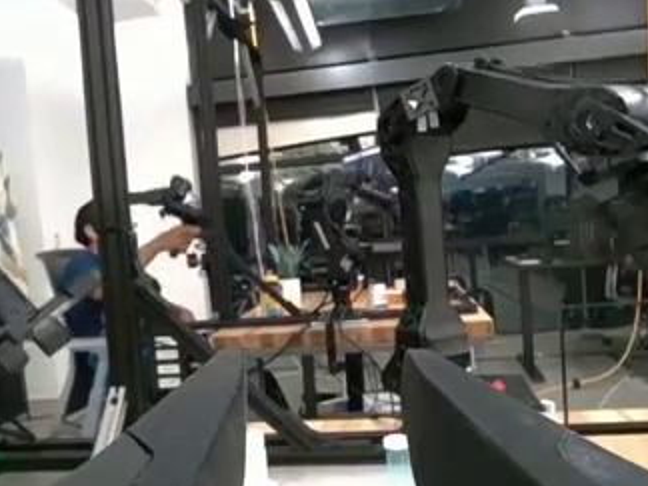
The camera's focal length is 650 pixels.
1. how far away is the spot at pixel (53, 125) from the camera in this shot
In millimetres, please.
3490
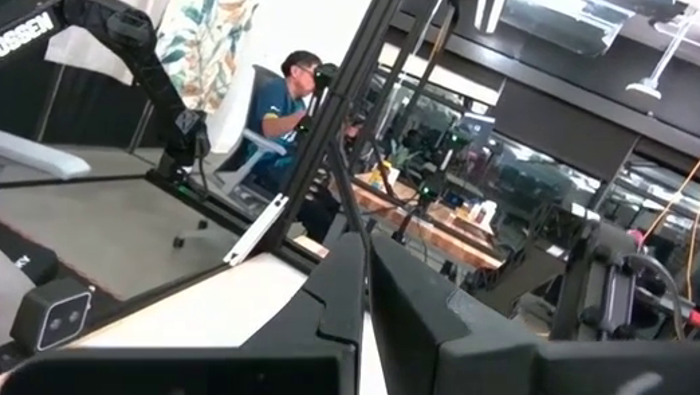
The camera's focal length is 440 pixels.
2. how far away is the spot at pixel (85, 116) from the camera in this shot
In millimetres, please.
2867
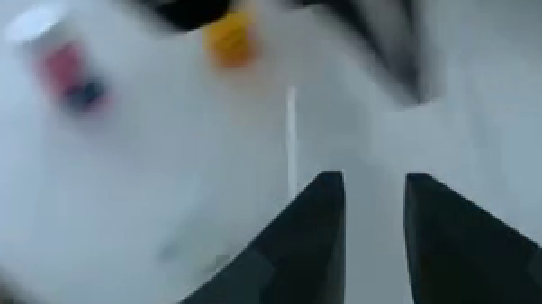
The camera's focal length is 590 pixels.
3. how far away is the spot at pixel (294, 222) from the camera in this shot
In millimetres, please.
84
